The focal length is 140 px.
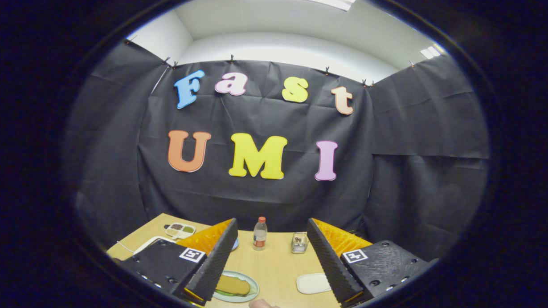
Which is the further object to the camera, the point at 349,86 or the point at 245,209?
the point at 349,86

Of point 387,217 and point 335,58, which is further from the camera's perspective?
point 335,58

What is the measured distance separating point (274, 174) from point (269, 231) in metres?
0.481

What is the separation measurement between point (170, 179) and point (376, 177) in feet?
4.833

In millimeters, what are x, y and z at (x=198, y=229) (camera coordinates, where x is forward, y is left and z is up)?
(633, 442, -496)

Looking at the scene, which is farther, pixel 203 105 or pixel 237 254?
pixel 203 105

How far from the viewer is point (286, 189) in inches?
35.08

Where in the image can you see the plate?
[253, 293]

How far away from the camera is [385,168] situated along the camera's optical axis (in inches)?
30.75

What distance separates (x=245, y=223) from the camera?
2.767 ft

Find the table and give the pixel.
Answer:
(276, 268)

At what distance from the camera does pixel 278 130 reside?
89.3 centimetres

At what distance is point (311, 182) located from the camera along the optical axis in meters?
0.906

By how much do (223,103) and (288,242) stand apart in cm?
104.4

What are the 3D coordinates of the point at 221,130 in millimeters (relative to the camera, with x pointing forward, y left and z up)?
(850, 331, 170)

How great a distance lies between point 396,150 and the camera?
69.5 centimetres

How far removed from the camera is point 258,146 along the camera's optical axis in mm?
880

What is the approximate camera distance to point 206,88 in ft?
2.711

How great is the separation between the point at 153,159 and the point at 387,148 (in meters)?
1.659
